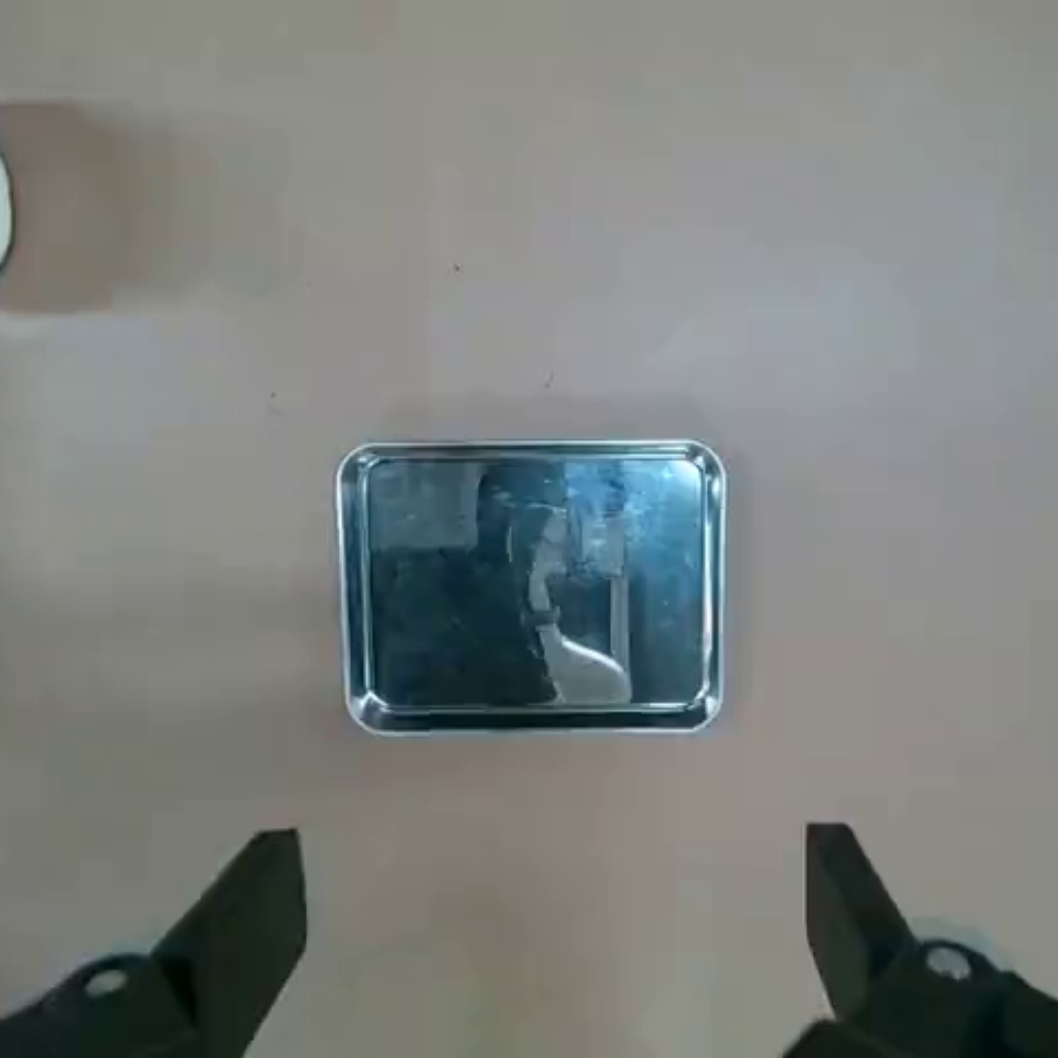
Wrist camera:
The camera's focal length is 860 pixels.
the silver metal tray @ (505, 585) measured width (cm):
26.9
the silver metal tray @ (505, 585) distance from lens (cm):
60.3
